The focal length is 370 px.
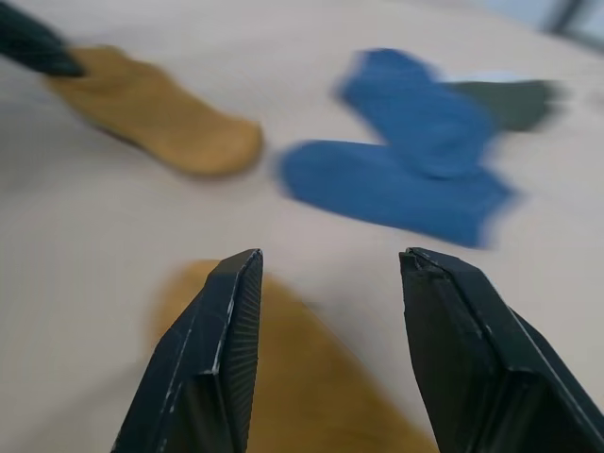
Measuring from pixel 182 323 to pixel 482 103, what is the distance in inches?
12.87

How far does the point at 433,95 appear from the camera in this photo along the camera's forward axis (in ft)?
0.973

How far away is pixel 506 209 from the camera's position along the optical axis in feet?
0.817

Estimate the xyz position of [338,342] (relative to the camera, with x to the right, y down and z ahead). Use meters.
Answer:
(0.018, 0.049, 0.156)

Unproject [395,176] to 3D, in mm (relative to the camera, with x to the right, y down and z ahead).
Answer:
(68, -34, 252)

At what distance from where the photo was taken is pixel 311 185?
24.2 cm

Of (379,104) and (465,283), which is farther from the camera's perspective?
(379,104)

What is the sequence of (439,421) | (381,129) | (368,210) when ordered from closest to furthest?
(439,421), (368,210), (381,129)

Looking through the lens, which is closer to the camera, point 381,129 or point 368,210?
point 368,210

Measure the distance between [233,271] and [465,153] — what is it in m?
0.233

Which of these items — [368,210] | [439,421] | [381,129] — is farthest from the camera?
[381,129]

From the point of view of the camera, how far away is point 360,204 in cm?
23.8

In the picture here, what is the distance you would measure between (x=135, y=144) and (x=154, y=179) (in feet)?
0.132

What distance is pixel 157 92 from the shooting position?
270mm

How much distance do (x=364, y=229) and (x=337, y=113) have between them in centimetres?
13.1

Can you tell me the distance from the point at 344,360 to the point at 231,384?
0.091m

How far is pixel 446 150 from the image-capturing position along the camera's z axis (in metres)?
0.263

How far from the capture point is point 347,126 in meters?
0.305

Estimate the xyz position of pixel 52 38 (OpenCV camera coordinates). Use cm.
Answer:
(-16.5, -12.8, 25.1)

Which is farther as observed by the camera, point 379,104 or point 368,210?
point 379,104

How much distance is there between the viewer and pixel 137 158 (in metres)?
0.247

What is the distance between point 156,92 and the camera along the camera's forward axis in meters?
0.270

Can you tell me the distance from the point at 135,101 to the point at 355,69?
0.718 ft
